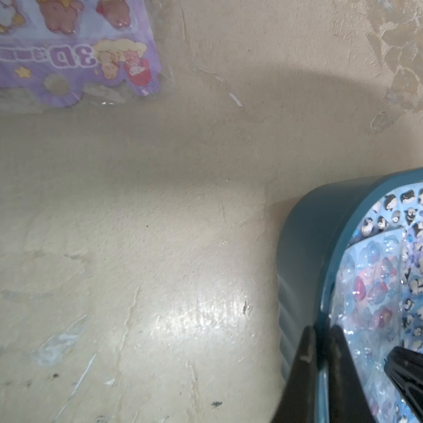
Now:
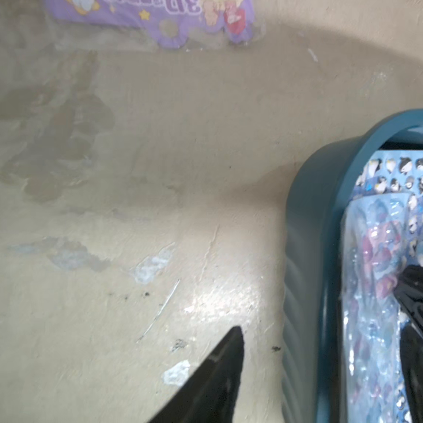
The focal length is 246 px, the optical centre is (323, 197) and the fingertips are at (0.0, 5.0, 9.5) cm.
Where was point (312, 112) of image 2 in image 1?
[240, 159]
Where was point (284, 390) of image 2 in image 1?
out of view
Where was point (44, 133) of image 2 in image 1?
out of view
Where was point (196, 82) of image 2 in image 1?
[97, 141]
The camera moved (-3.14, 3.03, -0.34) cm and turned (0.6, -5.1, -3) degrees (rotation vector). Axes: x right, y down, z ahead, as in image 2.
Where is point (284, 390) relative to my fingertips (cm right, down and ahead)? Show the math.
Match in image 1: out of view, so can't triangulate
Depth by eye: about 18.1 cm
Right of the camera: about -2.8 cm
Down from the camera: about 13.4 cm
Offset = (right, down, depth) - fingertips = (-2.8, 13.4, 18.1) - (0.0, 5.0, 9.5) = (-2.8, 8.4, 8.6) cm
Between the fingers? no
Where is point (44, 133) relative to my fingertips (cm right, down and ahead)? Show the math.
Match in image 1: out of view, so can't triangulate
Depth by eye: about 12.4 cm
Right of the camera: about -14.1 cm
Down from the camera: about -3.0 cm
Offset = (right, down, depth) - fingertips = (-14.1, -3.0, 12.4) - (0.0, 5.0, 9.5) = (-14.1, -8.0, 2.9) cm
Between the fingers? no
